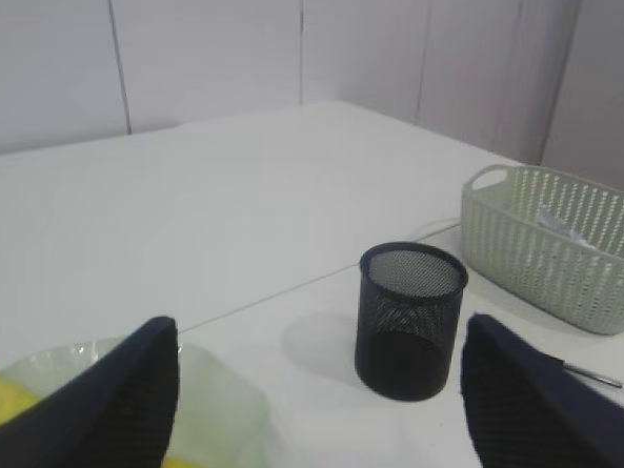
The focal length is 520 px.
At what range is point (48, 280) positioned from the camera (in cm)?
54.8

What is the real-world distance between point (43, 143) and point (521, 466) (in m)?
0.961

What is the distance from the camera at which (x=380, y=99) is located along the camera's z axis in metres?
1.308

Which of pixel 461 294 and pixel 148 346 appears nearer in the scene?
pixel 148 346

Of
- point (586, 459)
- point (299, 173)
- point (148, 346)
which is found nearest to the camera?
point (586, 459)

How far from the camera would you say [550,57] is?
1.679 meters

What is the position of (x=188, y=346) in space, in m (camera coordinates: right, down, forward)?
(-0.091, 0.083, 0.388)

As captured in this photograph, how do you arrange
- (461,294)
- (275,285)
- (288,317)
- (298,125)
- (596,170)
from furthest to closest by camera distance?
1. (596,170)
2. (298,125)
3. (275,285)
4. (288,317)
5. (461,294)

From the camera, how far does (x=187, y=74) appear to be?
981 mm

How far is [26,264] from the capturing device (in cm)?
57.2

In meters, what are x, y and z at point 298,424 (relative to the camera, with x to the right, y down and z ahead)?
(-0.010, 0.144, 0.398)

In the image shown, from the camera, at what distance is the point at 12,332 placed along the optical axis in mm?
475

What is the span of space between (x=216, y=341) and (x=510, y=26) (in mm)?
1402

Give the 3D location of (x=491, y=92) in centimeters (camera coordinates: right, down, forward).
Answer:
(54.8, -43.3, 157.3)

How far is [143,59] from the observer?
0.922m

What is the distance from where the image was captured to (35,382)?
36.4cm

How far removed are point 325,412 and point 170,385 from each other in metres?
0.314

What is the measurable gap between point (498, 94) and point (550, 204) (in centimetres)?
108.6

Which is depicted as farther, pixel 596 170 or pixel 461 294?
pixel 596 170

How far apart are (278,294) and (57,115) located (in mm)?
590

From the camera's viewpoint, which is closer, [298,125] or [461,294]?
[461,294]

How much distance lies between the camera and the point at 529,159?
73.97 inches

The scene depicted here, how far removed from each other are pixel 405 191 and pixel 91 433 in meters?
0.725
